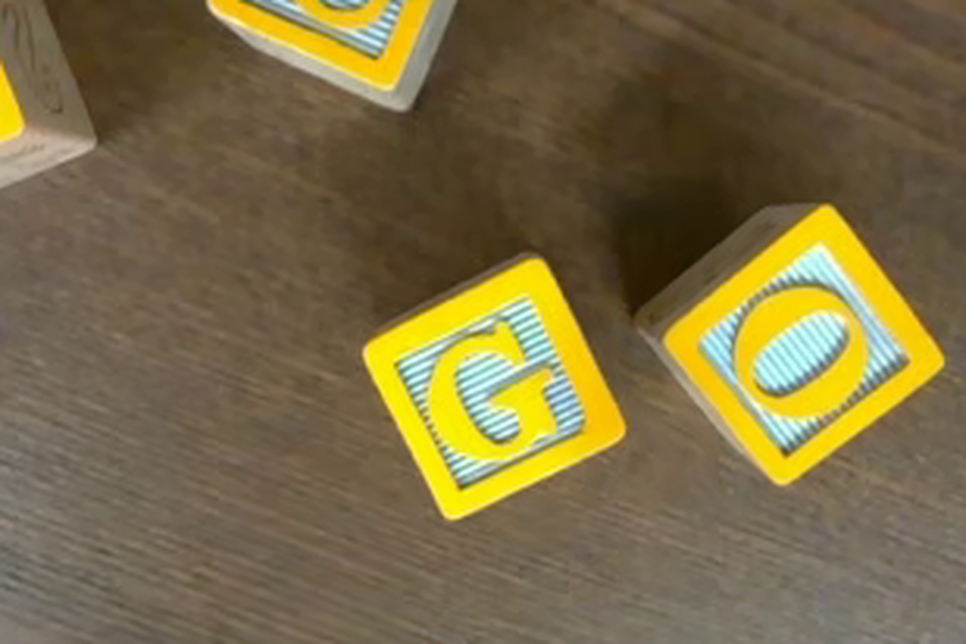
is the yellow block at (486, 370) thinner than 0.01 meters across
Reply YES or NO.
NO
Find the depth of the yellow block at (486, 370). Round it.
0.15 meters
